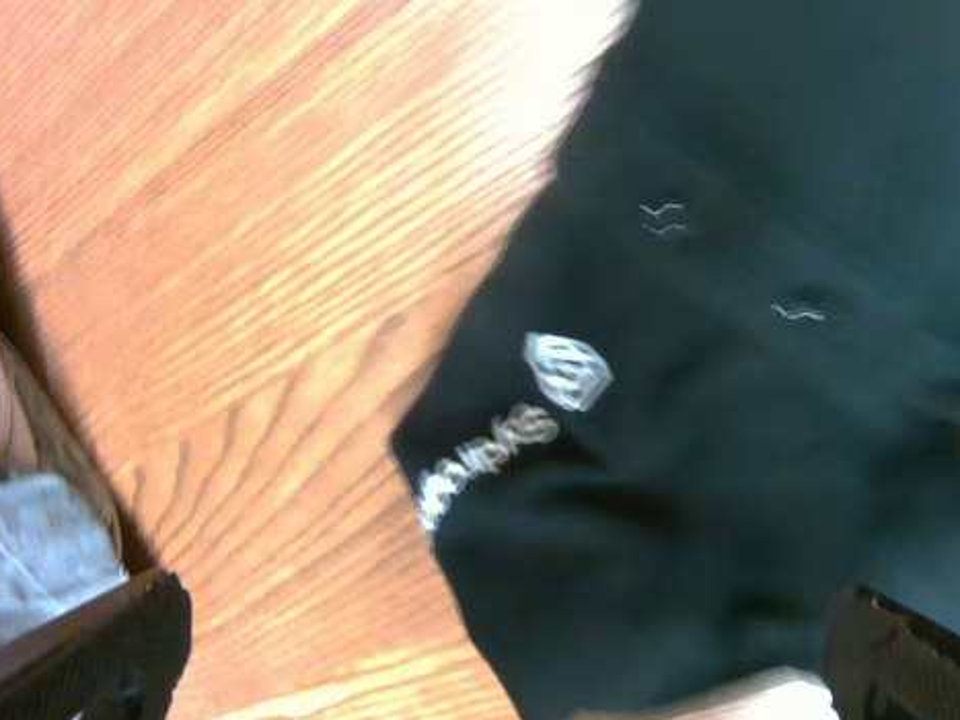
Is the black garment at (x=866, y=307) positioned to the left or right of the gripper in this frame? right
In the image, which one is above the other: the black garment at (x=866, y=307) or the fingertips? the black garment at (x=866, y=307)
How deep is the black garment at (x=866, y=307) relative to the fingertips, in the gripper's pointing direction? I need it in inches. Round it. 4 inches
